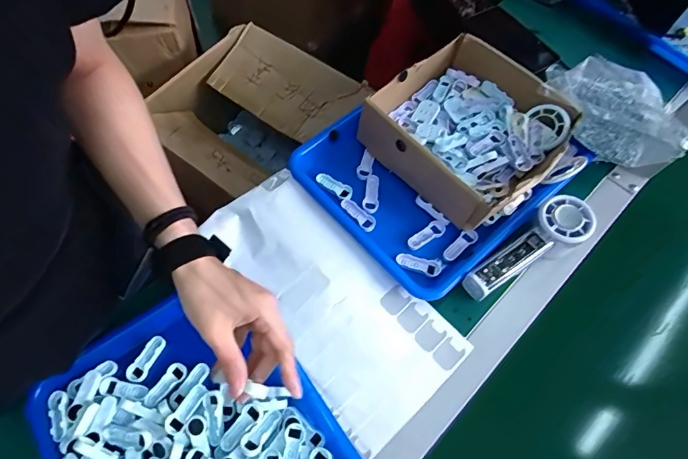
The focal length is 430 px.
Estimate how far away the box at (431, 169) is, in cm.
54.0
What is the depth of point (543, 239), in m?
0.45
